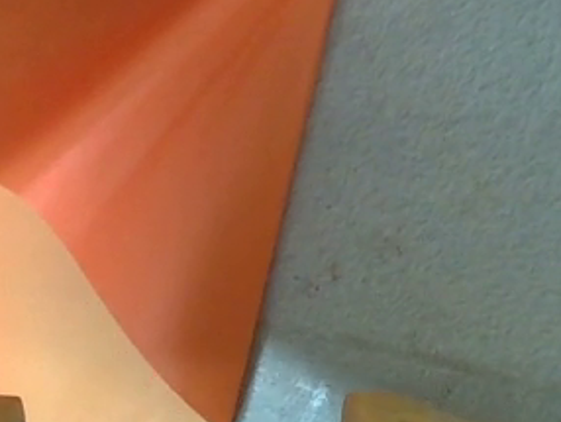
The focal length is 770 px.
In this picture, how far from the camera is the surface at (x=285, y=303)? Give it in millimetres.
Roughly 109 mm.
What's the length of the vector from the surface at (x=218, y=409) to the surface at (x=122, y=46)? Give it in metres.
0.055 m
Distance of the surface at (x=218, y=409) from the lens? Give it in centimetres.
Somewhere near 11.7 cm.
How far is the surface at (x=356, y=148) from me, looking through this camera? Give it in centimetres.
The depth is 10.0 cm.
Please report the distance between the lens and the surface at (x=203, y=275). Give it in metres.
It's 0.112 m away.
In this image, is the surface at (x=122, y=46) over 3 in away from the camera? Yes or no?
yes
